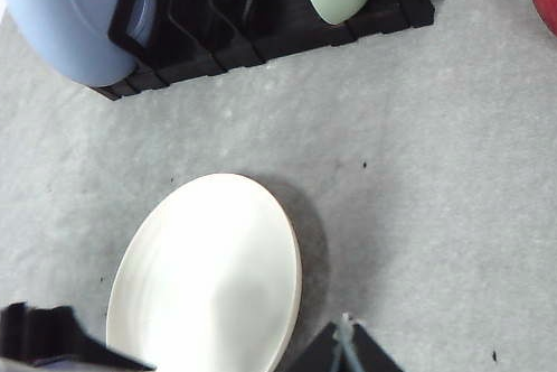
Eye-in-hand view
Estimate the left/right move needed to align the gripper with the rack at <274, 25>.
[A] right by 67 millimetres
[B] left by 67 millimetres
[B]
By how much, and which way, is the plate at <207, 293> off to the side of the gripper?
[A] right by 118 millimetres
[B] left by 118 millimetres
[B]
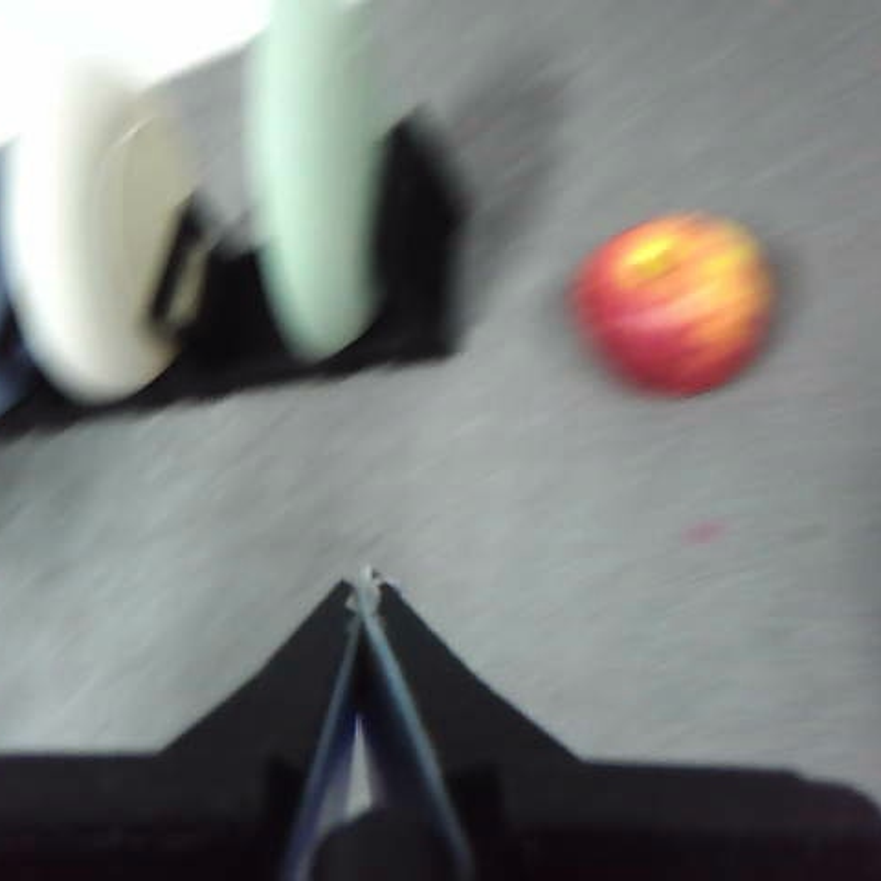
Estimate the left/right move needed to align the gripper with the apple.
[A] left by 122 millimetres
[B] right by 122 millimetres
[B]
By how much, and which way, is the cream plate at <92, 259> off to the side of the gripper?
[A] left by 145 millimetres
[B] right by 145 millimetres
[A]
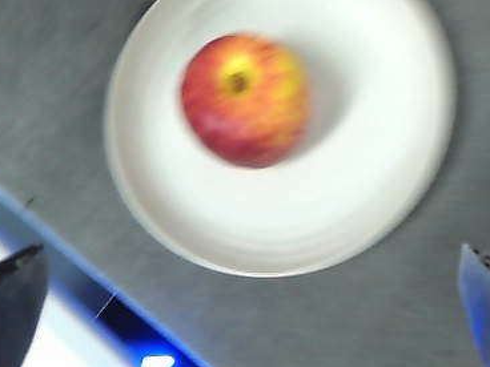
Estimate the left/right move needed to align the gripper with the apple. Report lengths in millimeters.
left by 11 millimetres
